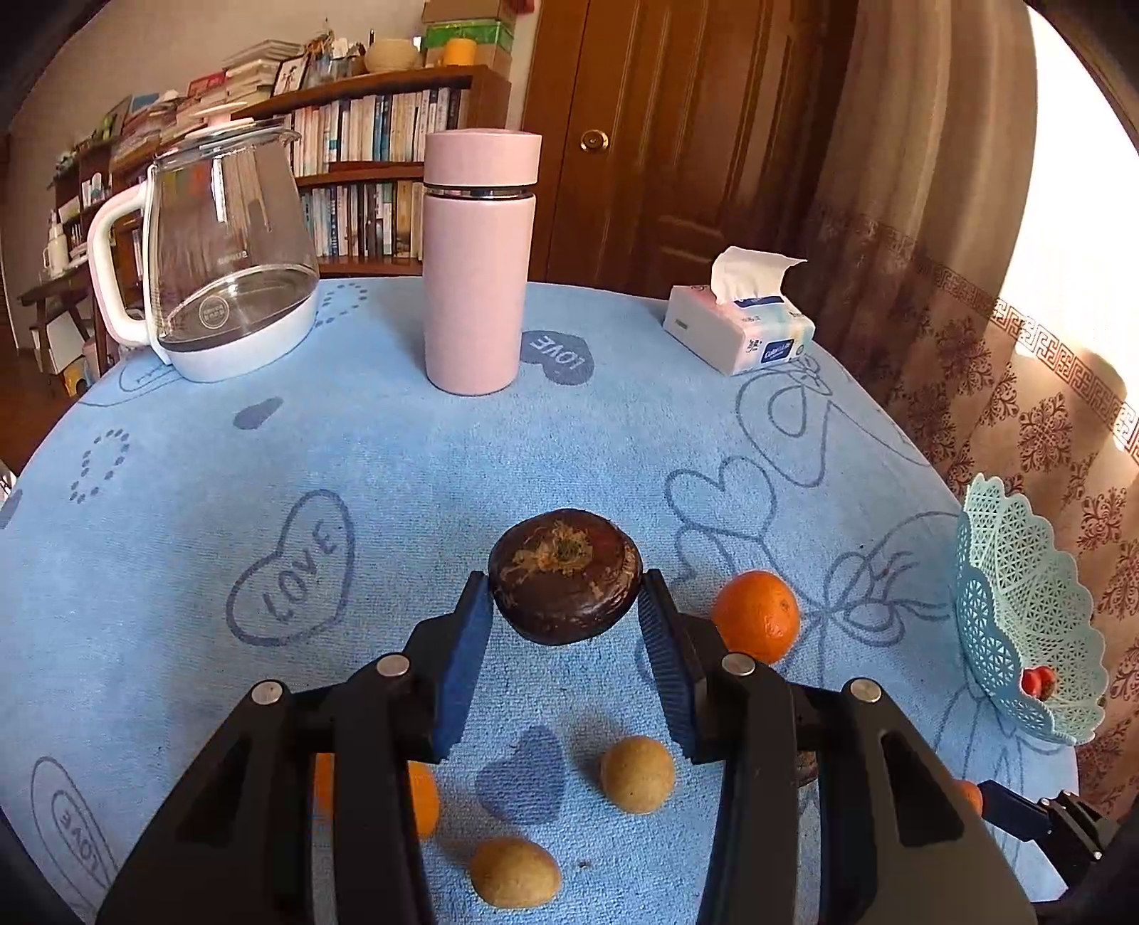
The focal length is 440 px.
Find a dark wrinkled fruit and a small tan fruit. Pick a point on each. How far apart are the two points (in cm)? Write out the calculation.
Dark wrinkled fruit: pixel (563, 570), depth ≈ 10.9 cm
Small tan fruit: pixel (638, 775), depth ≈ 10.8 cm
Gap in the image plane ≈ 7.2 cm
Depth gap = 10.9 − 10.8 = 0.1 cm
Distance = √(gap in the image plane² + depth gap²) = √(7.2² + 0.1²) = 7.2 cm
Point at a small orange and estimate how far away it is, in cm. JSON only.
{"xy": [757, 608], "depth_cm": 14.7}
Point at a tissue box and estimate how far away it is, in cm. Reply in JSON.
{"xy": [741, 335], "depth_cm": 31.7}
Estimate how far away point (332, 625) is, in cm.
14.7
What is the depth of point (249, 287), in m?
0.231
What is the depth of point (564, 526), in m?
0.119
